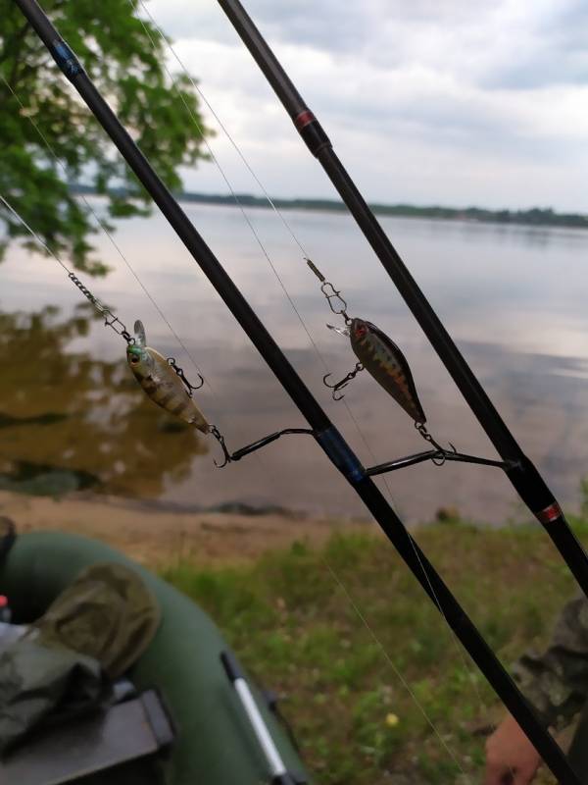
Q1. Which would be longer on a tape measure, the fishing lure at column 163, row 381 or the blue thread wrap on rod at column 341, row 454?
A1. the fishing lure

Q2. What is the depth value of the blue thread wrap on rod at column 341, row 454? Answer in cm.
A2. 38.5 centimetres

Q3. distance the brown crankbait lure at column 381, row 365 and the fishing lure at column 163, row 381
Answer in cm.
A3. 8.6 centimetres

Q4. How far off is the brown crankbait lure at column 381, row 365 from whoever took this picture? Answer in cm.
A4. 39.1 centimetres

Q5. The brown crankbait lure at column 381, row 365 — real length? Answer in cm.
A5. 4.8 centimetres

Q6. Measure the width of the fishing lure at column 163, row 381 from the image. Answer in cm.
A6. 1.4 centimetres

